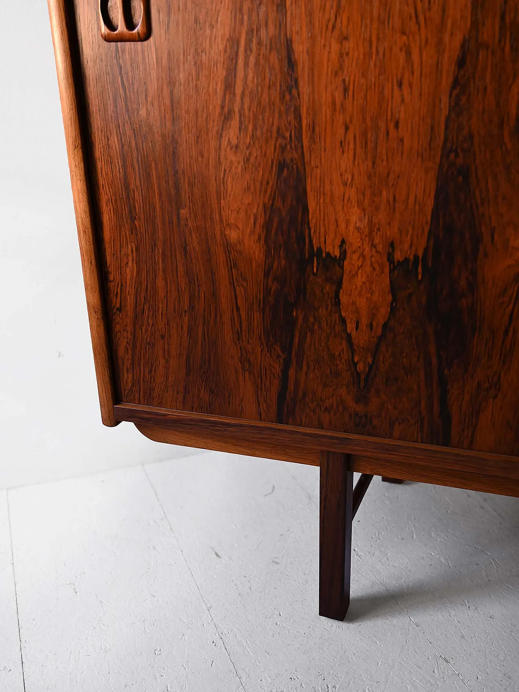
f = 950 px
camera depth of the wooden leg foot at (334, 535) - 995 mm
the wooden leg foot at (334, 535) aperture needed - 33 mm
